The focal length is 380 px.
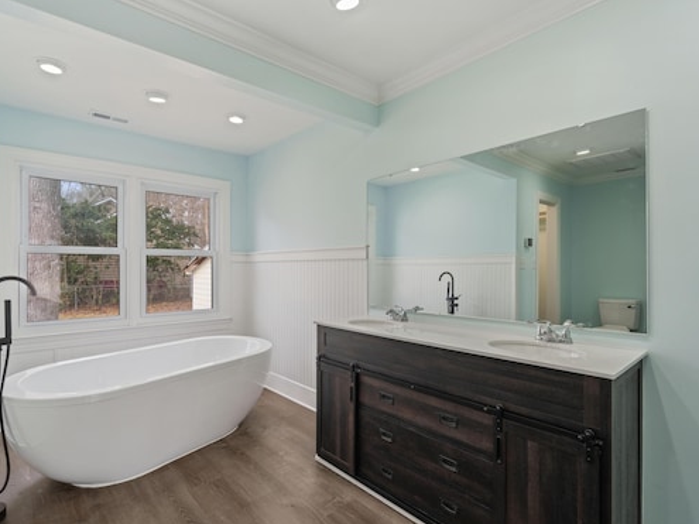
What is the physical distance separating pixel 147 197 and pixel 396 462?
3.32 m

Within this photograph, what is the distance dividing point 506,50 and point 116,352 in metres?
3.56

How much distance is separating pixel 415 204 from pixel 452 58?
35.4 inches

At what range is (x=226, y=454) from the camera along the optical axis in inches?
99.9

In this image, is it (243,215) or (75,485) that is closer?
(75,485)

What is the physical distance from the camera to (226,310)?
4.19 meters

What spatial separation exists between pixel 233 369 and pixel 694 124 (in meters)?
2.75

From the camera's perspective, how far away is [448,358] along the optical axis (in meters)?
1.82

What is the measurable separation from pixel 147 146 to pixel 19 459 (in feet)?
9.11

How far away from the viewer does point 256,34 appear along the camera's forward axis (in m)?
2.17

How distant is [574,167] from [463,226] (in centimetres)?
65

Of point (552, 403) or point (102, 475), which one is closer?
point (552, 403)

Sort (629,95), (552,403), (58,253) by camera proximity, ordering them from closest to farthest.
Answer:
(552,403) → (629,95) → (58,253)

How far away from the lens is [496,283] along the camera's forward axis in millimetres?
2273

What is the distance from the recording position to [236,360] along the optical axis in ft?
8.60

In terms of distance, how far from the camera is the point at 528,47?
7.06 ft

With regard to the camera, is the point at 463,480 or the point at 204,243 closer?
the point at 463,480

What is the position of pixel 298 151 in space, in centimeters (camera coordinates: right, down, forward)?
(-51, -105, 370)

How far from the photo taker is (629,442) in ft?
5.22

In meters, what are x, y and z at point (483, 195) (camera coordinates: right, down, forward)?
(0.79, -0.39, 2.35)

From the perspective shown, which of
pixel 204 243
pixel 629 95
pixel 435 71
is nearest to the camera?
pixel 629 95

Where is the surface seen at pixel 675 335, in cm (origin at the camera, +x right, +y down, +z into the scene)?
(136, 31, 168)

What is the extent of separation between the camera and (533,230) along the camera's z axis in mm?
2142
